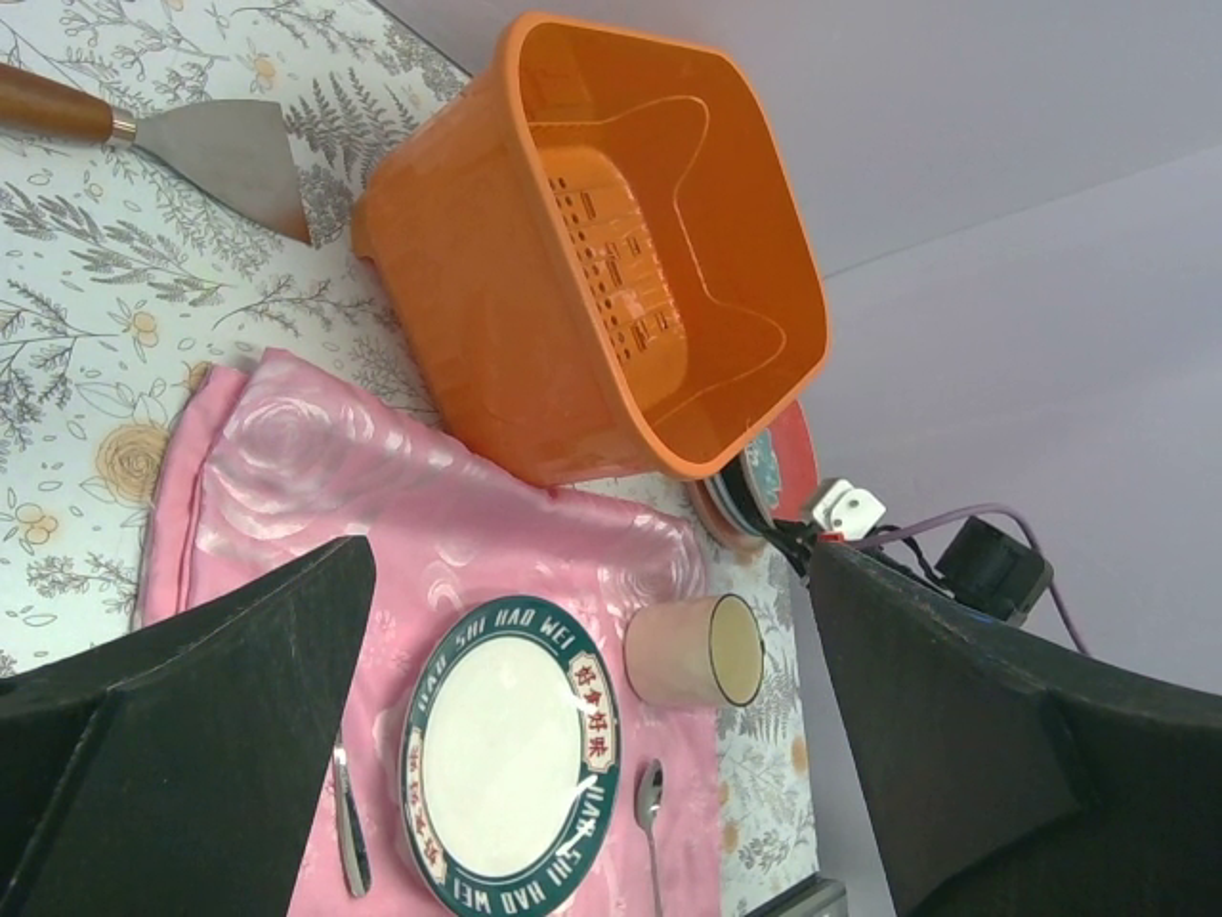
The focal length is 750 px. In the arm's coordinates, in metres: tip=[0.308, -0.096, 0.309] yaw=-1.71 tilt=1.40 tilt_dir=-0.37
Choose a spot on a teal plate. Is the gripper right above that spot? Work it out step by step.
Teal plate: pixel (510, 734)
Where the gripper would land: (52, 671)
Error right in the picture ≈ 0.269 m
Error up in the picture ≈ -0.008 m
Picture right, in the arm's axes = (cos(yaw), sin(yaw)) = (cos(-1.71), sin(-1.71)) = (-0.139, -0.990)
Picture up, in the arm's axes = (-sin(yaw), cos(yaw)) = (0.990, -0.139)
Move = error right * picture right + error up * picture up = 0.269 * (-0.139, -0.990) + (-0.008) * (0.990, -0.139) = (-0.045, -0.265) m
Target = tip + move = (0.308, -0.096) + (-0.045, -0.265) = (0.263, -0.361) m
Length of the move = sqrt((-0.045)^2 + (-0.265)^2) = 0.269 m
Lined up (within 0.02 m)? 0.269 >= 0.02, so no
